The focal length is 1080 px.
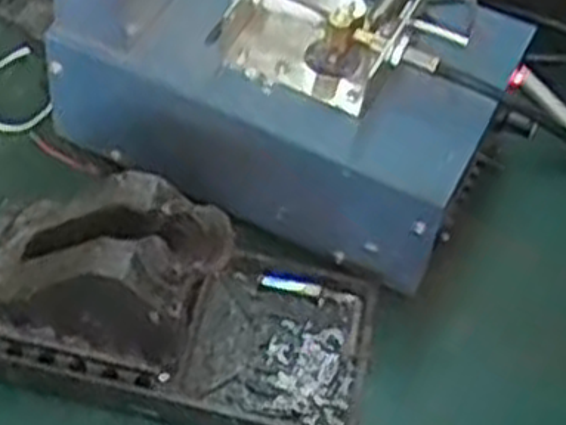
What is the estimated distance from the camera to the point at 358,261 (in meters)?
0.45

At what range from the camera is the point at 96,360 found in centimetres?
40.8

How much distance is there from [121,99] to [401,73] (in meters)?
0.12

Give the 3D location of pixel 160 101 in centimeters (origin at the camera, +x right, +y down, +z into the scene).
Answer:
(-5.0, -4.5, 43.4)

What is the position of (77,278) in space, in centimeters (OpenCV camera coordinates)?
(-7.1, 2.3, 37.3)

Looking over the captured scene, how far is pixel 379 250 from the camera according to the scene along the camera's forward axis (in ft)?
1.45

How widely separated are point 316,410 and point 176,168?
0.12 m

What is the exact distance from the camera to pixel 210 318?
0.44m

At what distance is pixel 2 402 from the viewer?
41.2cm

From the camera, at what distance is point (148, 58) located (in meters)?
0.43

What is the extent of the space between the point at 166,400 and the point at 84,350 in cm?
3.6

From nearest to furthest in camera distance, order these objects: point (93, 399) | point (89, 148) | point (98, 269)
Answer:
1. point (98, 269)
2. point (93, 399)
3. point (89, 148)

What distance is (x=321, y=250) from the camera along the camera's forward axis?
1.517 feet

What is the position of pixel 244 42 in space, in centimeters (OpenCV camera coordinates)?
(-1.6, -7.2, 45.2)

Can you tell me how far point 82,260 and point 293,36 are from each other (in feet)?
0.46

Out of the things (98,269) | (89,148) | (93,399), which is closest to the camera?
(98,269)

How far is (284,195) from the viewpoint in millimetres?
446

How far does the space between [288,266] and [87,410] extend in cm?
9.9

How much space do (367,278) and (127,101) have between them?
124 millimetres

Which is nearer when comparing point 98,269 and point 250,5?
point 98,269

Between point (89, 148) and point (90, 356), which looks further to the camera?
point (89, 148)

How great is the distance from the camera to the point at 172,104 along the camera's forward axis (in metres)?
0.43
